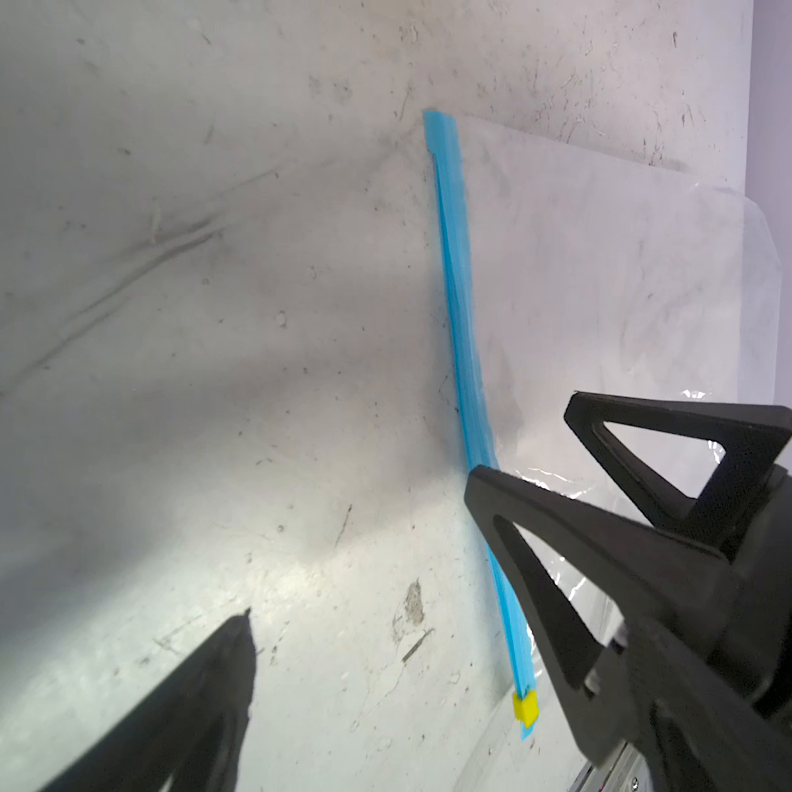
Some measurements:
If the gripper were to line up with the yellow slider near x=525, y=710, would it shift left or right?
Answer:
Right.
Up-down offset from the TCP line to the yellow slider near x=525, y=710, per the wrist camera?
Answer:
0.162 meters down.
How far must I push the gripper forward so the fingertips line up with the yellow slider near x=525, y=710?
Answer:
About 0.079 meters.
